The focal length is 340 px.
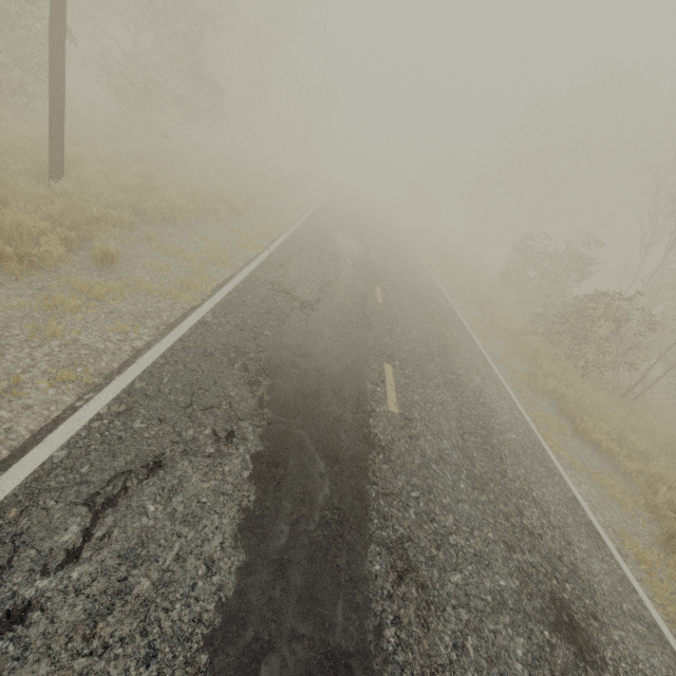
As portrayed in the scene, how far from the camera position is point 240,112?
2488 centimetres

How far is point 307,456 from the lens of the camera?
4047 mm

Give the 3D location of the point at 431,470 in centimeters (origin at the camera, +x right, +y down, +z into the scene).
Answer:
(130, 185, 471)

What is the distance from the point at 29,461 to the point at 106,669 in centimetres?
180

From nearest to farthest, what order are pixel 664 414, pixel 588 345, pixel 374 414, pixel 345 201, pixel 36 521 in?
pixel 36 521
pixel 374 414
pixel 588 345
pixel 664 414
pixel 345 201

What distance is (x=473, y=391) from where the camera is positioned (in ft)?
24.8

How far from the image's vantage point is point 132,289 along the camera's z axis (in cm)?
599

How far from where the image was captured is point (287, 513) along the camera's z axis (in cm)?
335

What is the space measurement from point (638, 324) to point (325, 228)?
525 inches

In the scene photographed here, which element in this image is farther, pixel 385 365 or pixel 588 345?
pixel 588 345

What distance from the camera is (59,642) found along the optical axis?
6.88 feet

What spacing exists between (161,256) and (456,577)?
7830 millimetres

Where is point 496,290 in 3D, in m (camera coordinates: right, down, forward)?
(9.71, -2.87, 20.64)

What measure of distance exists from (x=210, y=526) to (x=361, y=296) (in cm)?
763

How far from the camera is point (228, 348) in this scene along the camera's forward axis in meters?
5.33

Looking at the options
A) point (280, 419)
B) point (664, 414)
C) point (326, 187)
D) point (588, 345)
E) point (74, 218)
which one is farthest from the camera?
point (326, 187)

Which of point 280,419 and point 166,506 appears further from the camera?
point 280,419

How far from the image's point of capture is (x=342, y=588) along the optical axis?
296cm

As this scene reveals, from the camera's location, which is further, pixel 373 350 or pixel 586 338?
pixel 586 338

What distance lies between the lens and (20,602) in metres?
2.19

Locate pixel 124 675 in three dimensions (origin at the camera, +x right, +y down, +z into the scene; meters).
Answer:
(-1.32, 2.07, 2.08)
